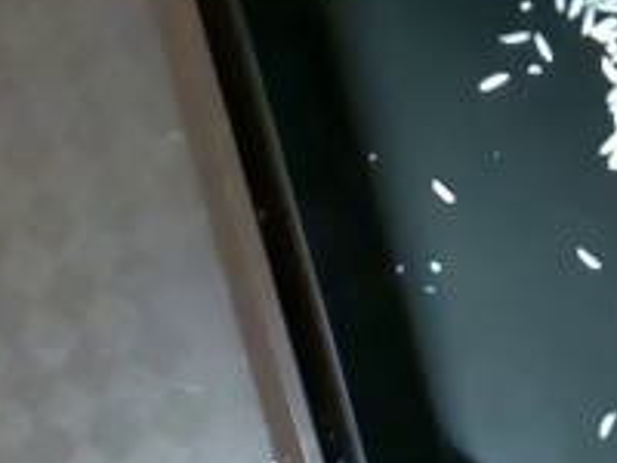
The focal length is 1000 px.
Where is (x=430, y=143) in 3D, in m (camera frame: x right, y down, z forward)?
(0.027, -0.019, 0.220)

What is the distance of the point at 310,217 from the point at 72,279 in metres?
0.061

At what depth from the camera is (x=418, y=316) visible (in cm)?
22.4

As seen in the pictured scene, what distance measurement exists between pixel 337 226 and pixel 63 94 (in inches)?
2.82

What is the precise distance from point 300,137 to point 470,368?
6.4 centimetres

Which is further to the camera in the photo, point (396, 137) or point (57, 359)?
point (57, 359)

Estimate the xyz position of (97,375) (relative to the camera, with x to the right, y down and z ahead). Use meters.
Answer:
(-0.051, 0.035, 0.241)

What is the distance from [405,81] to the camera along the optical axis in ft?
0.723

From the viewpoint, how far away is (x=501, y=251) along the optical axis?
8.61 inches

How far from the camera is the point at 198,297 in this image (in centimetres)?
23.4

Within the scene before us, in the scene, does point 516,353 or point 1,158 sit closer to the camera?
point 516,353

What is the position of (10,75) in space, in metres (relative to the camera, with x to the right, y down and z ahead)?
(-0.069, -0.036, 0.239)

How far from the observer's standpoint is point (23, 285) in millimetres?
243

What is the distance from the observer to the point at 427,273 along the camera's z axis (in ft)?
0.730

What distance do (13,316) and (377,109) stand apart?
10.1 centimetres

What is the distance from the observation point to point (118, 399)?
241mm

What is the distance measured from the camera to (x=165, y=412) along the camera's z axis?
23.9 centimetres

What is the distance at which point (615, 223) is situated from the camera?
213mm

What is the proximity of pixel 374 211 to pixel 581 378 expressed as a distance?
0.192ft
